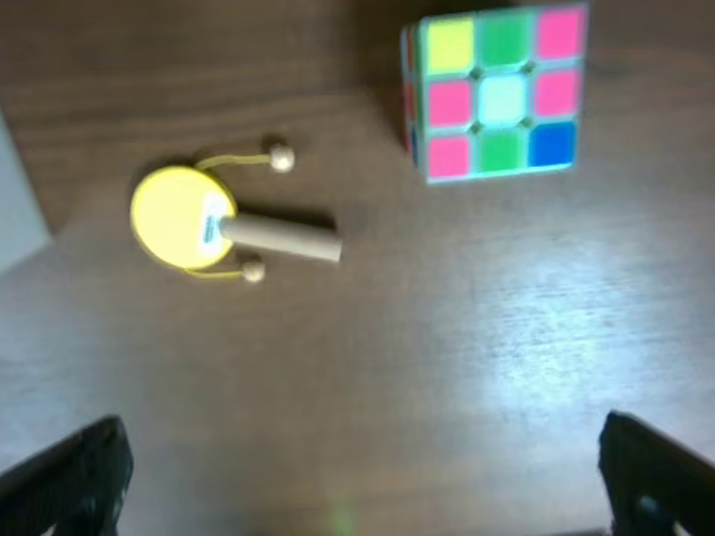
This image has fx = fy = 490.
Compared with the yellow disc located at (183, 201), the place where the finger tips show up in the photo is lower.
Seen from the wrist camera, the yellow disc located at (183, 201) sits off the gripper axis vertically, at 3mm up.
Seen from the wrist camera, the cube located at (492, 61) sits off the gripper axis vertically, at 66mm up.
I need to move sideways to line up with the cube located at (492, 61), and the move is 48mm to the right.
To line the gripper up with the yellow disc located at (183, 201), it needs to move 83mm to the left.
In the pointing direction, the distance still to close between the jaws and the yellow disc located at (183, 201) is 153mm.
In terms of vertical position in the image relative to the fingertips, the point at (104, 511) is further down.
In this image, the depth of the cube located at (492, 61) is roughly 168mm.
